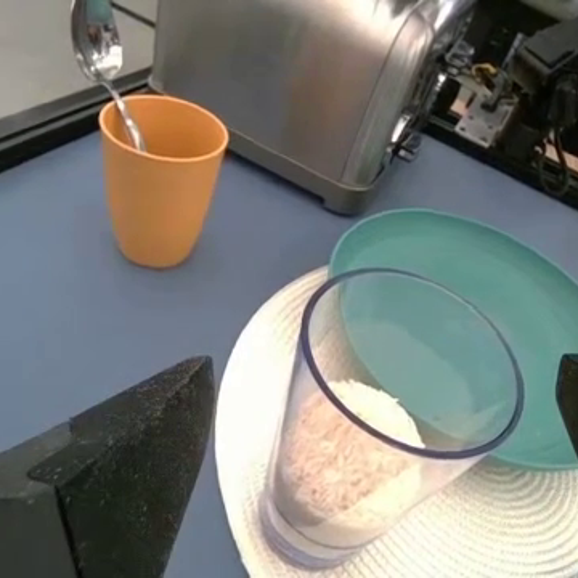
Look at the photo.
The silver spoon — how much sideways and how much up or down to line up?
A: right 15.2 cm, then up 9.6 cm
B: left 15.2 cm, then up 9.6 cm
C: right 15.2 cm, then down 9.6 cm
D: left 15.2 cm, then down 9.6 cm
B
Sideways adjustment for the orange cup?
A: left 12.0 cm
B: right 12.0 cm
A
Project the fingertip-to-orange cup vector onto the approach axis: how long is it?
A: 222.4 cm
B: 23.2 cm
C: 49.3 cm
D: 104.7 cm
B
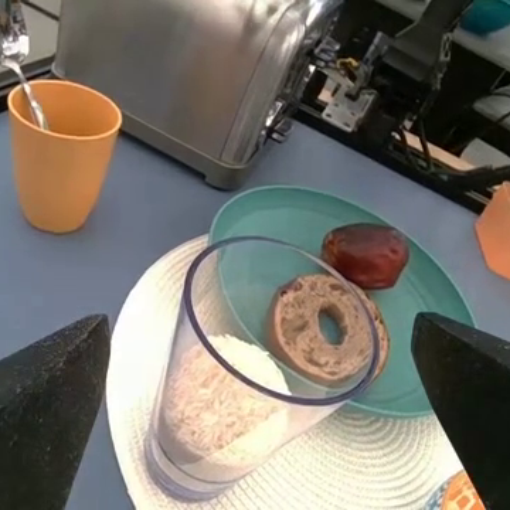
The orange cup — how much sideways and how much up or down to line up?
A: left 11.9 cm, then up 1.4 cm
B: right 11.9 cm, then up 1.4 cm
A
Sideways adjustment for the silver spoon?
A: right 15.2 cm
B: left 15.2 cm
B
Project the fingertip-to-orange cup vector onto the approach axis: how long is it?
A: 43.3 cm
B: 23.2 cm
B
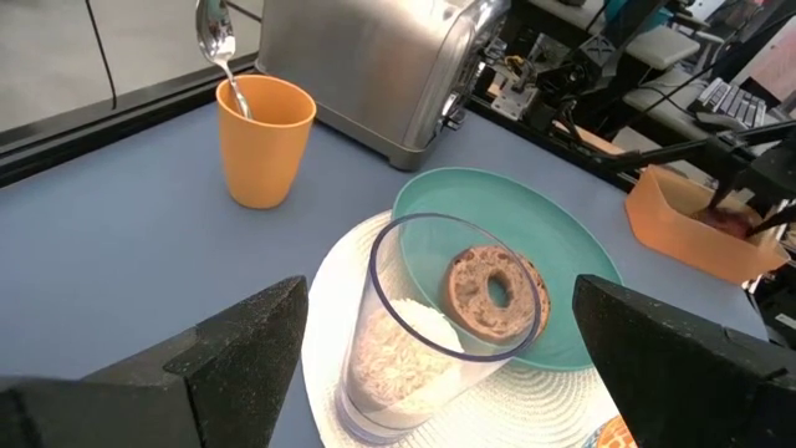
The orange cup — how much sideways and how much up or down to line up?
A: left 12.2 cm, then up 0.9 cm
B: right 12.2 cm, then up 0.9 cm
A
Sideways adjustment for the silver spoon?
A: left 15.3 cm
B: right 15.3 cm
A
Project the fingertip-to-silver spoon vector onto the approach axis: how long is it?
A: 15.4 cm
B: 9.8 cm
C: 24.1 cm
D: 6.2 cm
C
